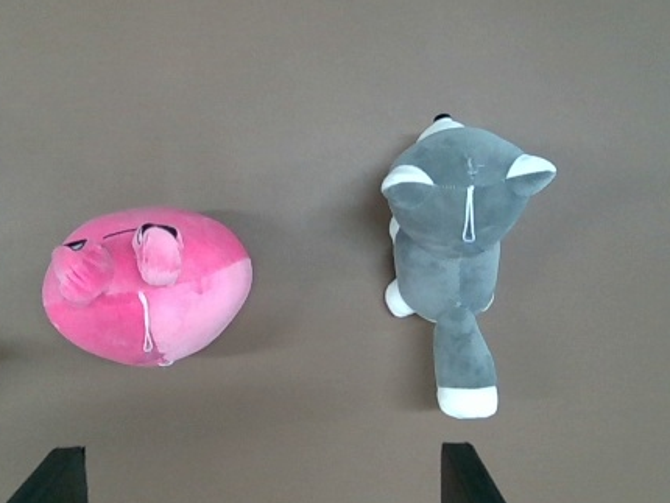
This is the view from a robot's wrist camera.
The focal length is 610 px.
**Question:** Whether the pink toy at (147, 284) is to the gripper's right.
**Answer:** no

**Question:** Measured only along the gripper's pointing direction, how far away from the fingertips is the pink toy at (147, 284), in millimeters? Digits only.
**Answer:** 324

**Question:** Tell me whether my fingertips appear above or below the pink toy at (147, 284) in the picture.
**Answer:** below

